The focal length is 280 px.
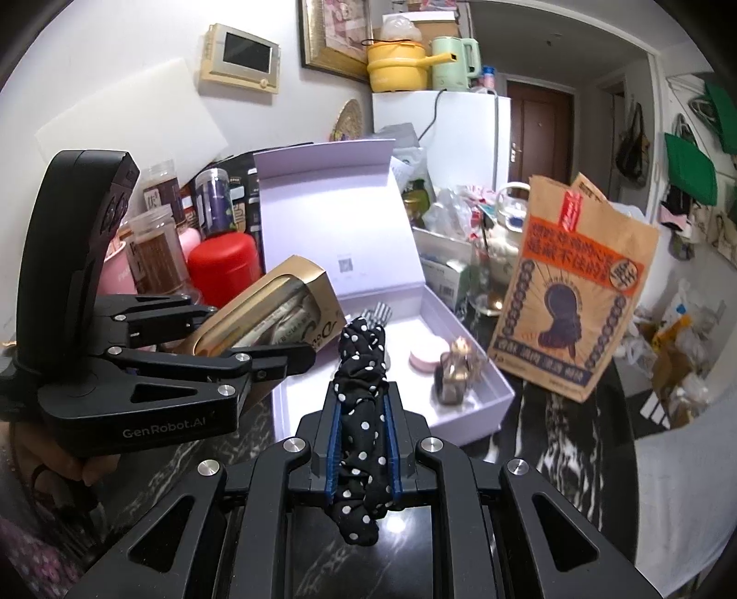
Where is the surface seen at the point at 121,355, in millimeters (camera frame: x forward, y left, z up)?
(87, 103, -17)

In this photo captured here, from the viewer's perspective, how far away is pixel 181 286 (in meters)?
0.301

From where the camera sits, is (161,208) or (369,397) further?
(161,208)

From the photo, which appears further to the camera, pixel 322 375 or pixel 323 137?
pixel 323 137

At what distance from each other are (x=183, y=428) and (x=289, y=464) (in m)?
0.045

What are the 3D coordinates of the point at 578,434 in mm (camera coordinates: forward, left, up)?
(238, -250, -139)

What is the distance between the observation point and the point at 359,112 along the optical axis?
0.652 meters

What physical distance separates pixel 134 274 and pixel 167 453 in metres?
0.226

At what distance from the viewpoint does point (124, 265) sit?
21.4 cm

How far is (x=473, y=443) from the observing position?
257mm

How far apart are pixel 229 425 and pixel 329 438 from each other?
43 millimetres

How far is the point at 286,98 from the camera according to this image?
1.912 ft

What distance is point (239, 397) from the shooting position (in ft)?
0.329

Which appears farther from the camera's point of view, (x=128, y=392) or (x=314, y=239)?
(x=314, y=239)

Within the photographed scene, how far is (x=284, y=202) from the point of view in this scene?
0.401 m

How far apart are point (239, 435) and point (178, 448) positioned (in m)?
0.084

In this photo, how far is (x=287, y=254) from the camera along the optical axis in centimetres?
38.6
